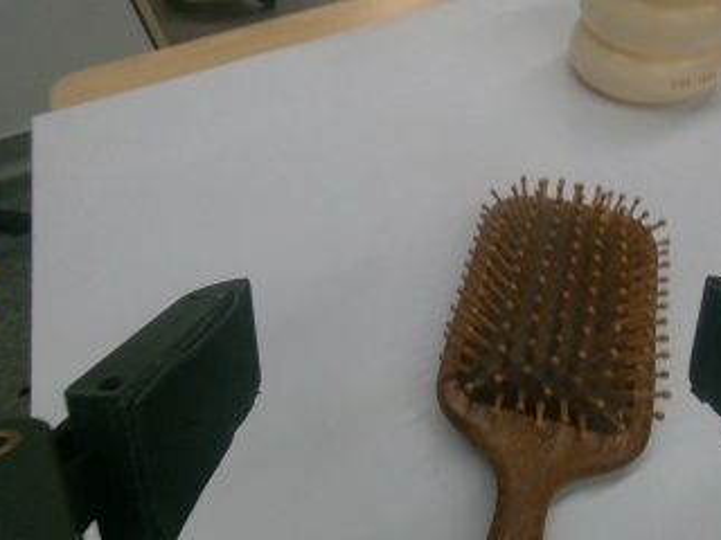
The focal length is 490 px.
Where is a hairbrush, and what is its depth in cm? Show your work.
Pixel: (557, 338)
Endpoints: (442, 358), (661, 358)
Apparent size = 661 − 442 = 219 px
True size ≈ 8.6 cm
Distance from the camera = focal length × true size ÷ apparent size = 490 × 8.6 ÷ 219 = 19.2 cm
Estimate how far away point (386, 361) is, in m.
0.21
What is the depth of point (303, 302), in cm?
23.3
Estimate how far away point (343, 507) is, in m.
0.18
